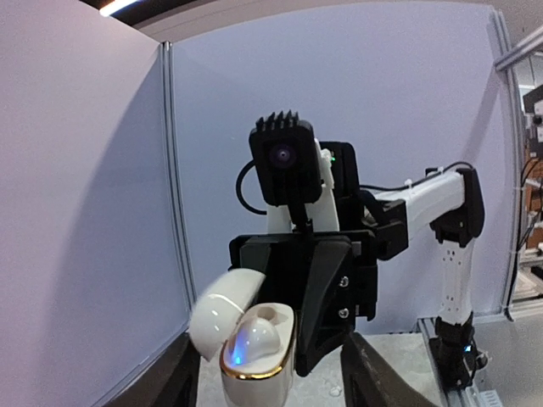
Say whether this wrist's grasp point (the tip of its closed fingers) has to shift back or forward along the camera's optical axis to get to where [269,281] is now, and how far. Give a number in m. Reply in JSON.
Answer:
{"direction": "forward", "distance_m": 0.069}

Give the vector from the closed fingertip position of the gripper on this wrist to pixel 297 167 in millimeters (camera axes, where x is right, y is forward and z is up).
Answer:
(15, 68, 71)

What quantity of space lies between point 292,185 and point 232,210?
0.70 meters

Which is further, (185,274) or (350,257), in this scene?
(185,274)

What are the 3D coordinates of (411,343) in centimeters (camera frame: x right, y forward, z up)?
(37.3, 63.3, -37.9)

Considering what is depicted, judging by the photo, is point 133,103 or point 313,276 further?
point 133,103

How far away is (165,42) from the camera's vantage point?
0.83 metres

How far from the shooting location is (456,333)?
18.32 inches

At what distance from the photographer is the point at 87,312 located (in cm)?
52.6

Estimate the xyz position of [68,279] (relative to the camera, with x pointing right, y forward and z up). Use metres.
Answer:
(-0.421, 0.489, -0.166)

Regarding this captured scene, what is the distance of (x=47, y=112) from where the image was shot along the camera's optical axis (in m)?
0.45

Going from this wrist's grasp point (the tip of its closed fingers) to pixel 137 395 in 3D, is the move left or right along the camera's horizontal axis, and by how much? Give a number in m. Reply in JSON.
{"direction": "left", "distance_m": 0.033}

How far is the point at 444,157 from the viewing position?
664 mm

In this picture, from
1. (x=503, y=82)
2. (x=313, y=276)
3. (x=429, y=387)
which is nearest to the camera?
(x=313, y=276)

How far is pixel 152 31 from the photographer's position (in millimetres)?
2379

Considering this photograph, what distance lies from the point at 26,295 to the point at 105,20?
0.67 m

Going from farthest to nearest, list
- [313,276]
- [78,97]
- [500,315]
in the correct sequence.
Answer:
[500,315]
[78,97]
[313,276]

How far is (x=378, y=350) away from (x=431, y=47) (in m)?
0.82

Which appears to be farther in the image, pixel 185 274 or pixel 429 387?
pixel 185 274

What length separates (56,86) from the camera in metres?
0.46

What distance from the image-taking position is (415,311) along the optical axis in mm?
739

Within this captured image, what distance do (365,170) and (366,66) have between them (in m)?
0.28

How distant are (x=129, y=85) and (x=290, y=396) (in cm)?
87.2

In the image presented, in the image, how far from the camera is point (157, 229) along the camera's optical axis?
2.656 feet

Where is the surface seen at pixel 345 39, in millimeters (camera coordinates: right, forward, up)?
(210, 691, 441)

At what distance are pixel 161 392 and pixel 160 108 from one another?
905 millimetres

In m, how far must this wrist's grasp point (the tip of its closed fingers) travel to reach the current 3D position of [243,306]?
0.02
